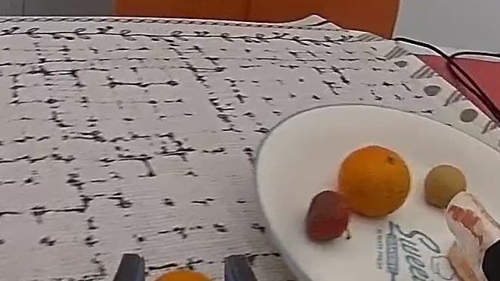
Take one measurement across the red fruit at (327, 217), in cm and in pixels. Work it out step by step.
Real size ≈ 2.6 cm
Edge pixels: (327, 190), (327, 241)
Size in pixels = 241 − 190 = 51 px
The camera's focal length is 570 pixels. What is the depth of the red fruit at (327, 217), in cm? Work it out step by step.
Distance from the camera = focal length × real size ÷ size in pixels = 570 × 2.6 ÷ 51 = 29.1 cm
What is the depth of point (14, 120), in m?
0.322
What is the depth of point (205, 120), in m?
0.362
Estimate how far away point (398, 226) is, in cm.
30.4
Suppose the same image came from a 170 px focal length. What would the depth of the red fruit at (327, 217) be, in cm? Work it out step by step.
Distance from the camera = focal length × real size ÷ size in pixels = 170 × 2.6 ÷ 51 = 8.7 cm
